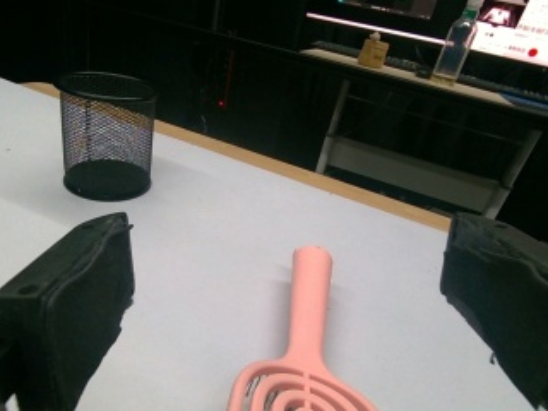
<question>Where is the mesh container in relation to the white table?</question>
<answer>The mesh container is standing on the white table, towards its far left side.</answer>
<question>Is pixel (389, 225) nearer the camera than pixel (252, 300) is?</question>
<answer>No.</answer>
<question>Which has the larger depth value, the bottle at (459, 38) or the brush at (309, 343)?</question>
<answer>bottle</answer>
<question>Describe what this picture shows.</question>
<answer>A gripper's two dark fingers reach over a white table holding a pink brush and a black mesh container, with a dark desk, a bottle and a lit screen in the background.</answer>
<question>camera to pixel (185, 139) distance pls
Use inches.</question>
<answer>22.0</answer>
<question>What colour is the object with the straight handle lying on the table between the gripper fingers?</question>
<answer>Pink</answer>
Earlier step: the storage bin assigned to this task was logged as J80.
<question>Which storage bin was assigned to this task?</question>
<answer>The storage bin assigned to this task was J80.</answer>
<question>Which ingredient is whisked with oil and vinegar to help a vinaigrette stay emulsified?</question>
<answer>Mustard</answer>
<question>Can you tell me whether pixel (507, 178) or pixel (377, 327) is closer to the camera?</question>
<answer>pixel (377, 327)</answer>
